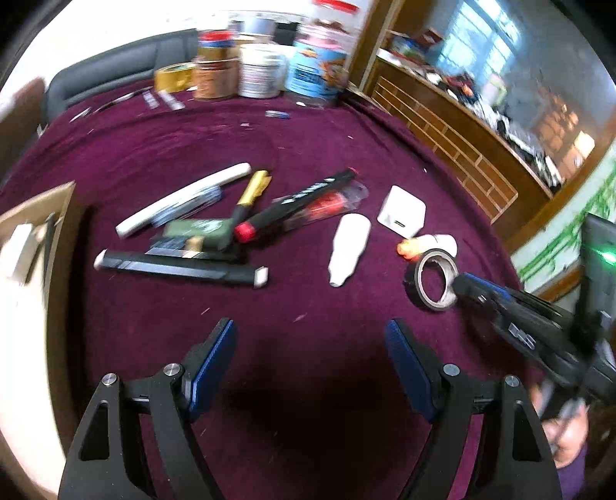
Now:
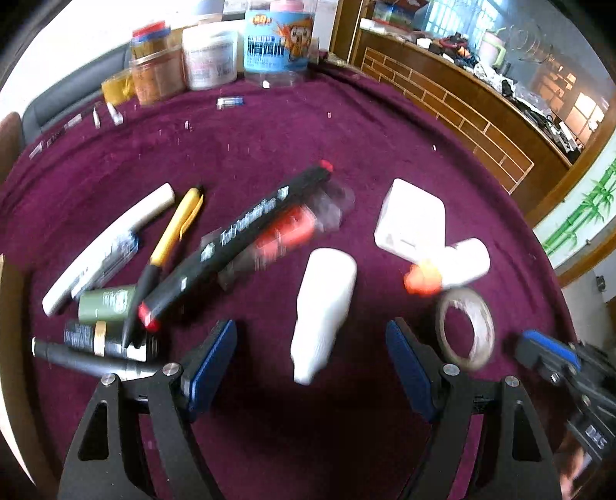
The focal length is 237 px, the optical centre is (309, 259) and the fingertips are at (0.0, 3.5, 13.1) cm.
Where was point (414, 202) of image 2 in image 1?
[405, 201]
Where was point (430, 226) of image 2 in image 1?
[415, 217]
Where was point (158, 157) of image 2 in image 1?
[221, 143]
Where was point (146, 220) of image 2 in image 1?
[226, 182]
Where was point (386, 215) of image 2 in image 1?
[386, 206]
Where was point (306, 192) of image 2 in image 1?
[341, 183]
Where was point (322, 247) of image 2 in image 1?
[351, 212]
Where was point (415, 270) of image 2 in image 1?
[405, 241]
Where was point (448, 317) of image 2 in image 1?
[424, 269]
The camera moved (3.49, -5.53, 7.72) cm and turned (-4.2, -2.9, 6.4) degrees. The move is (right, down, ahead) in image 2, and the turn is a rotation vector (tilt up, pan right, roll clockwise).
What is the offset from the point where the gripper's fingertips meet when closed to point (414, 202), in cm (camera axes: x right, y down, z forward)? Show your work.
Same point in image 1: (405, 201)
Lens distortion: too large to triangulate
Depth ≈ 15.3 cm
Right of the camera ≈ 7.5 cm
Down from the camera ≈ -4.1 cm
From the fingertips = (right, down, depth) - fingertips = (7.5, -4.1, 15.3) - (0.0, 3.5, 13.1) = (7.5, -7.6, 2.2) cm
Between the fingers? no
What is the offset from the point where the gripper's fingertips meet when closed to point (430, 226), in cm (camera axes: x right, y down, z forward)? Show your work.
Same point in image 1: (415, 217)
Lens distortion: too large to triangulate
Depth ≈ 14.5 cm
Right of the camera ≈ 8.2 cm
Down from the camera ≈ -2.2 cm
From the fingertips = (right, down, depth) - fingertips = (8.2, -2.2, 14.5) - (0.0, 3.5, 13.1) = (8.2, -5.7, 1.4) cm
Between the fingers? no
